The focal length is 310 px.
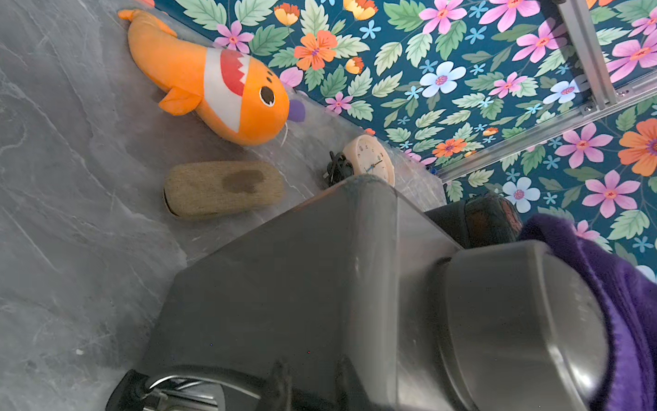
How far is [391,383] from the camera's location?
12.7 centimetres

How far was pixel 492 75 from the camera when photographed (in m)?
0.64

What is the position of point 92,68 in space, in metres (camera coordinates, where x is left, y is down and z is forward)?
(0.265, -0.144, 0.335)

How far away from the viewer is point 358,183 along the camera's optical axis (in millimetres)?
176

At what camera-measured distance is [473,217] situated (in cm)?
44.5

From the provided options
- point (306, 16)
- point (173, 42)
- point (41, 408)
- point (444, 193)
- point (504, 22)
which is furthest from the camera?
point (444, 193)

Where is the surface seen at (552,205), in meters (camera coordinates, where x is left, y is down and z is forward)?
(-0.550, 0.000, 0.780)

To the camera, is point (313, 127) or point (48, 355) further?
point (313, 127)

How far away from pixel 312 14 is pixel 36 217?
425 mm

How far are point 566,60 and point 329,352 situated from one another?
74.9 centimetres

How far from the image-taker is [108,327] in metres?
0.28

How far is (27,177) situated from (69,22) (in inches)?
7.16

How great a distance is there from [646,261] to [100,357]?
925 mm

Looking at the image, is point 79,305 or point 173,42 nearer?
point 79,305

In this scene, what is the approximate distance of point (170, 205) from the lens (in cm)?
32.9

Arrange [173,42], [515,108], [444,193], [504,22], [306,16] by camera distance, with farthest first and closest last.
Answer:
[444,193], [515,108], [504,22], [306,16], [173,42]

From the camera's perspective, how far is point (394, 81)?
2.047 feet

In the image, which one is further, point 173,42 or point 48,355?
point 173,42

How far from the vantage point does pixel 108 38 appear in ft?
1.18

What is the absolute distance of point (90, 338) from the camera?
268 millimetres

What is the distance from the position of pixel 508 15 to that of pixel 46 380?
0.72 meters

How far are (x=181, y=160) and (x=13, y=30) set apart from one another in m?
0.19

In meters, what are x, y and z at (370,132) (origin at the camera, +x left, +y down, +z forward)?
(-0.099, -0.167, 0.759)
